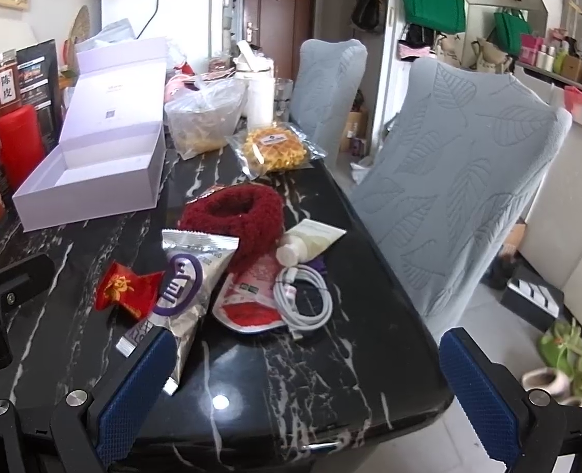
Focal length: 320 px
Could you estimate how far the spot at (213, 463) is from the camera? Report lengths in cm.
17.1
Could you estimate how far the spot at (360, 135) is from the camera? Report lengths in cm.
239.7
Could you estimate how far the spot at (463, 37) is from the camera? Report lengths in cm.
172.4
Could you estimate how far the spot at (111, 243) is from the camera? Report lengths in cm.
33.8
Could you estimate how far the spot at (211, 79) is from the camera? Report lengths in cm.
66.7
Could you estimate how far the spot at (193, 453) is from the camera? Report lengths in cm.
16.9
